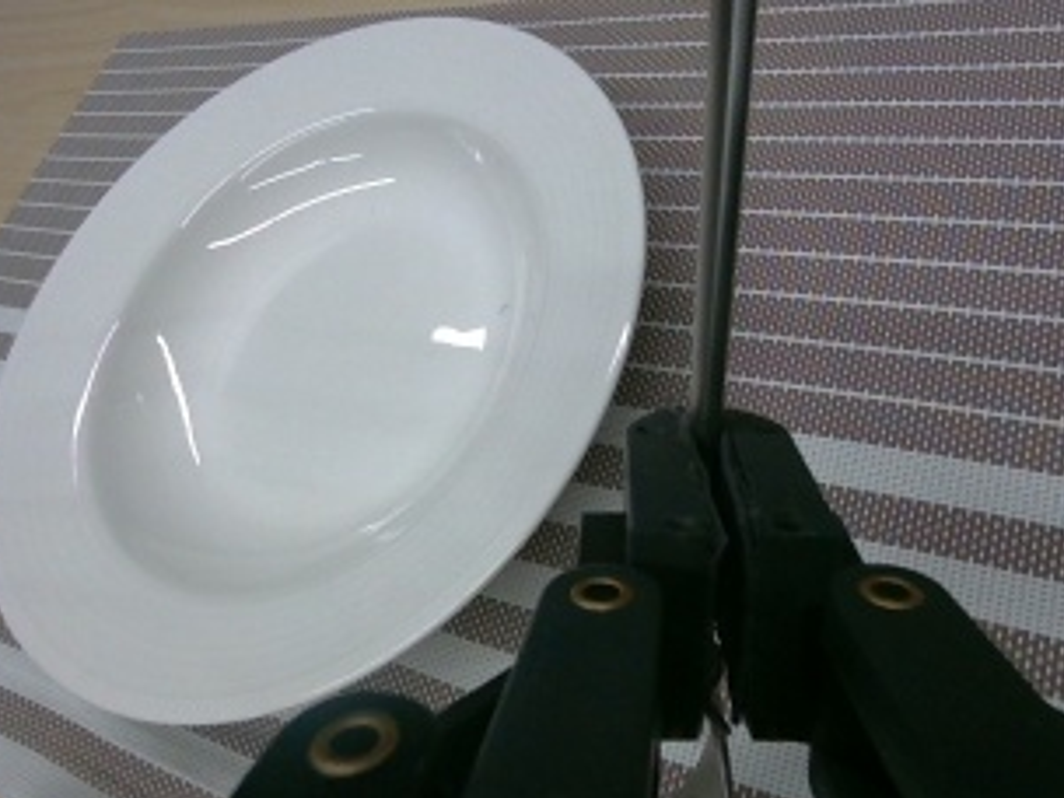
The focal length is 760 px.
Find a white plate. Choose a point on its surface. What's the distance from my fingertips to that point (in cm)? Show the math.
Where the fingertips would meet: pixel (692, 463), depth ≈ 11.2 cm
White plate: pixel (316, 358), depth ≈ 23.3 cm
Forward = object depth − fingertip depth = 23.3 − 11.2 = 12.1 cm
Right of the fingertips ≈ -10.6 cm
Down from the fingertips ≈ -2.5 cm
Distance = √(forward² + right² + down²) = √(12.1² + (-10.6)² + (-2.5)²) = 16.3 cm
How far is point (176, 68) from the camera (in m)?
0.343
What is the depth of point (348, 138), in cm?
24.5
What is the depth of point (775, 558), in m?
0.076
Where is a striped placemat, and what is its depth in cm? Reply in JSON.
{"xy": [971, 344], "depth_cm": 17.8}
